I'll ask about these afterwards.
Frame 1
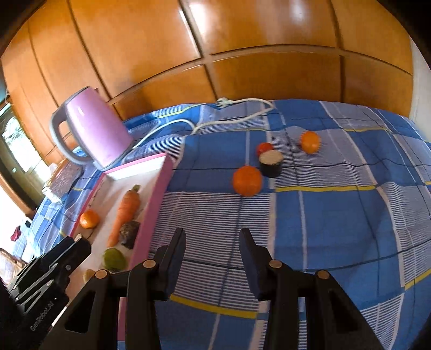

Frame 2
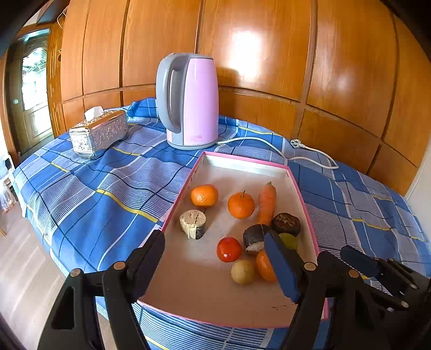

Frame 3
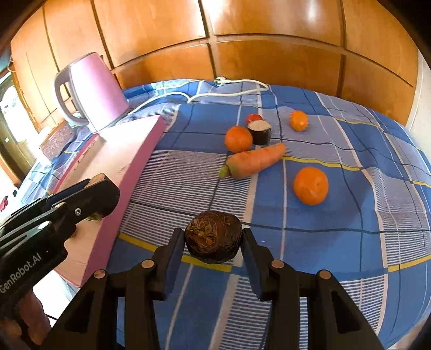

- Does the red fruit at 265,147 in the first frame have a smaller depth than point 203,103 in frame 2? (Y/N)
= Y.
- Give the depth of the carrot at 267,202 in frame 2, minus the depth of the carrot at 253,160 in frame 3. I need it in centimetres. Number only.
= 5.5
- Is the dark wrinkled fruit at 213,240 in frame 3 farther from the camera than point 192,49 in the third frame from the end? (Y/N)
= N.
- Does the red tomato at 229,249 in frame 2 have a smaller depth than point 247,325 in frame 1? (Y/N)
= N.
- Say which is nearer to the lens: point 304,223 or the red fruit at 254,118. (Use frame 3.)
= point 304,223
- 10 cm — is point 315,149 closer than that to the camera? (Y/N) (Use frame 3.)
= N.
